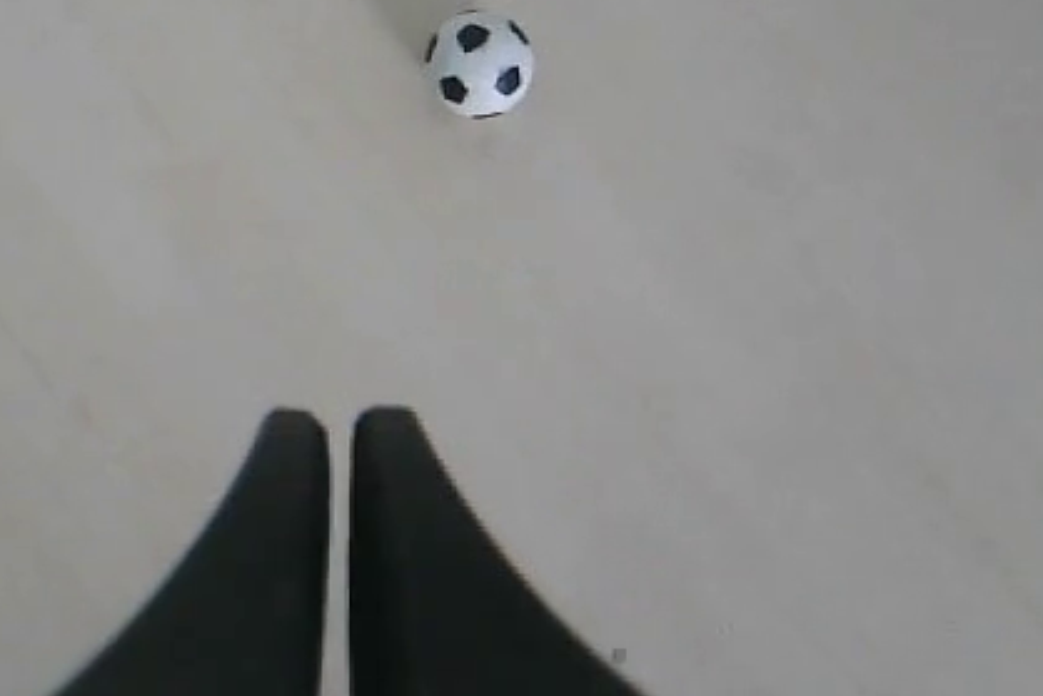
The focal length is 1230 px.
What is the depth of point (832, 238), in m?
0.407
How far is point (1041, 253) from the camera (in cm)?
40.3
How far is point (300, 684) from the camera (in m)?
0.072
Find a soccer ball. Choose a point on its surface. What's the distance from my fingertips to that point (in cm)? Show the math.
Where the fingertips would meet: at (346, 495), depth ≈ 12.0 cm
Soccer ball: at (482, 58), depth ≈ 39.1 cm
Ahead = object depth - fingertip depth = 39.1 - 12.0 = 27.1 cm
Right of the fingertips ≈ 4.2 cm
Down from the fingertips ≈ -6.7 cm
Distance = sqrt(ahead^2 + right^2 + down^2) = sqrt(27.1^2 + 4.2^2 + (-6.7)^2) = 28.2 cm
